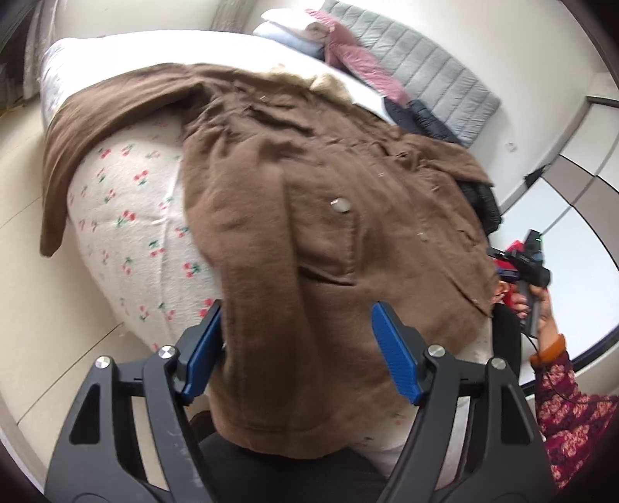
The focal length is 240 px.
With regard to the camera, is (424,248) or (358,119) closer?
(424,248)

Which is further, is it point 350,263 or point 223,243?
point 350,263

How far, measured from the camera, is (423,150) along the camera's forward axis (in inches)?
21.19

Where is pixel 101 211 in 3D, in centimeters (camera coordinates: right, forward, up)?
(-15.0, 12.9, 2.7)

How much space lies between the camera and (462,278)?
245mm

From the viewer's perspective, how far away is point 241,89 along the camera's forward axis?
29.6 cm

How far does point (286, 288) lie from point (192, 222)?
73 mm

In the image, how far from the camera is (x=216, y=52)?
20.25 inches

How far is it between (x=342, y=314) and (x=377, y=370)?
0.04 m

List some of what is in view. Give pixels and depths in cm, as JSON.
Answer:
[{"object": "bed", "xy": [128, 216], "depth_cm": 13.4}, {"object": "grey quilted mat", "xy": [425, 81], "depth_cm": 132.3}]

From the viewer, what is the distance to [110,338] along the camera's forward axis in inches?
15.30

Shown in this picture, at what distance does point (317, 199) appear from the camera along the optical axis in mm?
193

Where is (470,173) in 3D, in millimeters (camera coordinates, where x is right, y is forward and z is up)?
(515, 572, 227)

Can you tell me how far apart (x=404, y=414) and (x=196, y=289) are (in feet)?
0.56

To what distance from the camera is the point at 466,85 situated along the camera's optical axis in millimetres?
1168

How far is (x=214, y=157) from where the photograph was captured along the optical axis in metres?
0.17

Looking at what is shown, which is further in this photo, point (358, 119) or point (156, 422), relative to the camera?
point (358, 119)

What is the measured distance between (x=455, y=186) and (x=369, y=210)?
1.189ft
